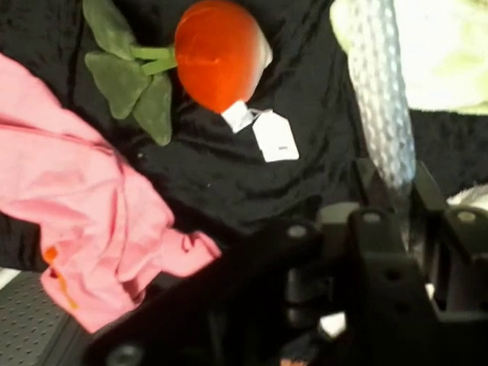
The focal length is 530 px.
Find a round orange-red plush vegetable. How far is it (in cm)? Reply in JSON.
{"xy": [221, 45], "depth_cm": 37.8}
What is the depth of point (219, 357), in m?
0.09
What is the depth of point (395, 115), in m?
0.15
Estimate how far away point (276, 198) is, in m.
0.51
